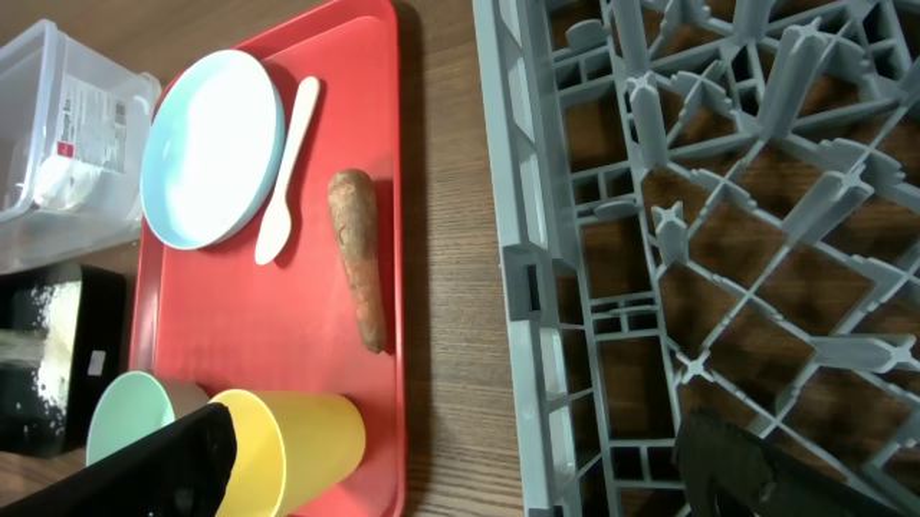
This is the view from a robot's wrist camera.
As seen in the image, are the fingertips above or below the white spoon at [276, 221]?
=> Below.
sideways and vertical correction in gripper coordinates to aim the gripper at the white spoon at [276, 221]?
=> 14.4 centimetres left and 5.6 centimetres down.
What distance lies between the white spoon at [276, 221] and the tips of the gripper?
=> Roughly 31.5 centimetres.
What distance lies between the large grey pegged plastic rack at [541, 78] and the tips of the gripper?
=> Roughly 21.1 centimetres.
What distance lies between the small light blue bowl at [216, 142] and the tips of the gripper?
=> Roughly 42.9 centimetres.
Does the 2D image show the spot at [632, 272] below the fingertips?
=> No.
